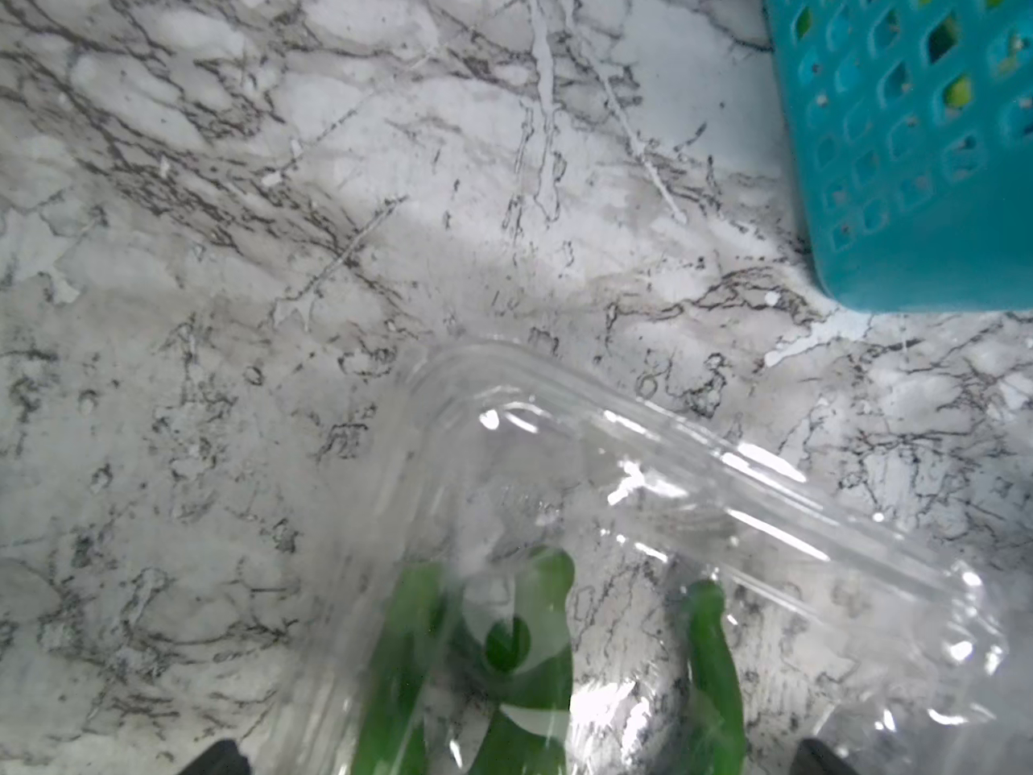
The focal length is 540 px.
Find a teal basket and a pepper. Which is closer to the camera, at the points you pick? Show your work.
Teal basket: pixel (1027, 113), depth ≈ 9.7 cm
Pepper: pixel (399, 741), depth ≈ 12.5 cm
Comparison: 9.7 < 12.5
Answer: teal basket
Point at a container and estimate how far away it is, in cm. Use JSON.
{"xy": [517, 459], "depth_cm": 14.5}
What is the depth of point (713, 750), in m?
0.144
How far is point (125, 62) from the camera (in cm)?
12.6
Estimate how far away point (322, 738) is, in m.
0.136
